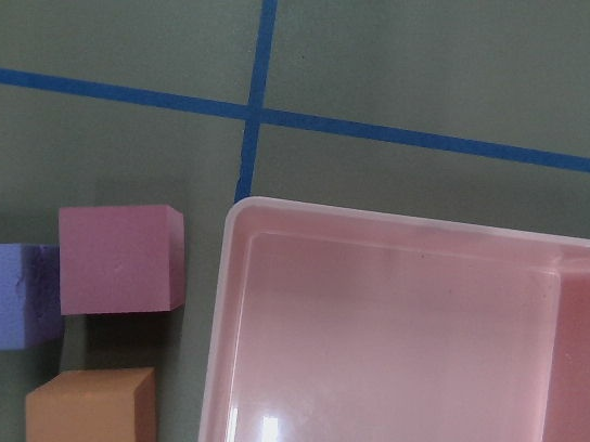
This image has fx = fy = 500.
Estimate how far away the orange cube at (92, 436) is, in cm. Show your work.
Physical size ≈ 7.5 cm
Opposite edges: (26, 439), (155, 434)
Size in pixels = sqrt((155 - 26)^2 + (439 - 434)^2) = 129 px
Distance = focal length * physical size / size in pixels = 500 * 7.5 / 129 = 29.1 cm
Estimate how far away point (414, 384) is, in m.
0.35
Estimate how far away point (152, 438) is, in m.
0.32
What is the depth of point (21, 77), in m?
0.34
